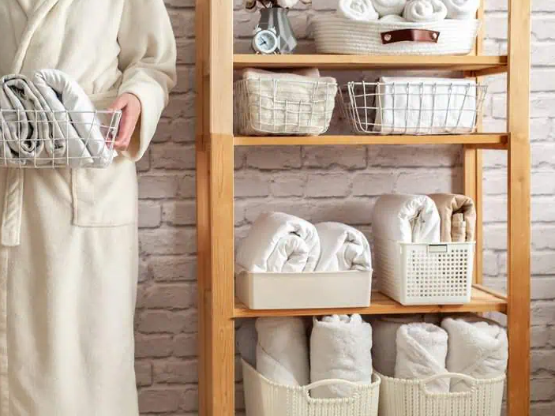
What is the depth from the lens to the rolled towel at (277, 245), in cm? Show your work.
Edge pixels: (236, 249), (320, 249)
Real span across the line of sight ≈ 20.4 cm
Span in pixels = 320 - 236 = 84 px
Focal length ≈ 800 px
Depth = focal length · real span / span in pixels = 800 · 20.4 / 84 = 194.3 cm
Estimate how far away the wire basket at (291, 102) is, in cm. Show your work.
Edge pixels: (233, 105), (335, 105)
Real span across the line of sight ≈ 24.4 cm
Span in pixels = 335 - 233 = 102 px
Depth = focal length · real span / span in pixels = 800 · 24.4 / 102 = 191.4 cm
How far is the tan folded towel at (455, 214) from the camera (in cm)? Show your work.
Edge pixels: (452, 193), (452, 242)
Real span across the line of sight ≈ 12.2 cm
Span in pixels = 242 - 193 = 49 px
Depth = focal length · real span / span in pixels = 800 · 12.2 / 49 = 199.2 cm
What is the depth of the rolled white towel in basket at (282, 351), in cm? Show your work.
Edge pixels: (284, 317), (284, 385)
Real span across the line of sight ≈ 17.3 cm
Span in pixels = 385 - 317 = 68 px
Depth = focal length · real span / span in pixels = 800 · 17.3 / 68 = 203.5 cm
